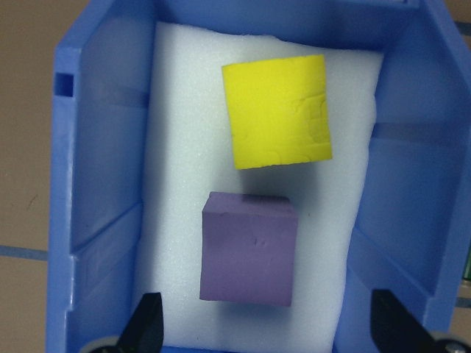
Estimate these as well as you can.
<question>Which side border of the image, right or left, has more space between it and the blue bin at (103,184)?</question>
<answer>right</answer>
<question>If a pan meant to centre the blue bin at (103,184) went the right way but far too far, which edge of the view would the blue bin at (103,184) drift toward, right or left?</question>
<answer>right</answer>
